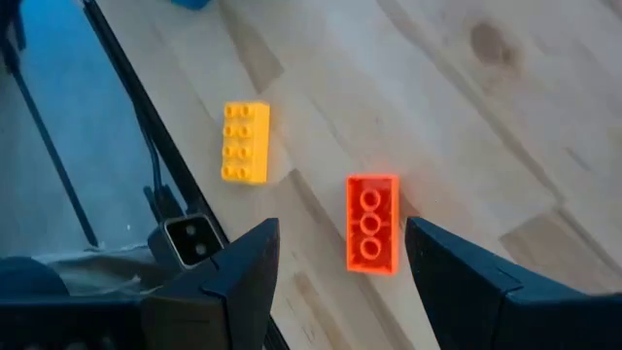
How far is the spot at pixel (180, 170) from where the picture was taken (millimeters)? That's 300 millimeters.
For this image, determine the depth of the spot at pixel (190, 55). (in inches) Estimated at 11.5 inches.
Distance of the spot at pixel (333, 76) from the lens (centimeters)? 23.5 centimeters.
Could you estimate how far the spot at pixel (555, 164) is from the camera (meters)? Estimated at 0.181 meters.
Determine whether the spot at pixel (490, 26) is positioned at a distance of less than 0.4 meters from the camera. Yes
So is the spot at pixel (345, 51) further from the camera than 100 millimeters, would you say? Yes
